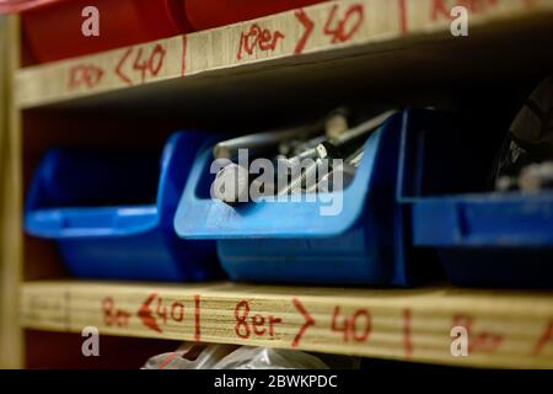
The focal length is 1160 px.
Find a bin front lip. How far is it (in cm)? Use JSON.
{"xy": [87, 228], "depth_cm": 60.8}
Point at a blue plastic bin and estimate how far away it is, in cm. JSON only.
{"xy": [307, 229], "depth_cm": 50.3}
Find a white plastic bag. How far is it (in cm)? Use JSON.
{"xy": [234, 358], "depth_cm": 56.4}
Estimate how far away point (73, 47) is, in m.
0.611
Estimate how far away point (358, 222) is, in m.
0.495
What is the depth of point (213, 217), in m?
0.545
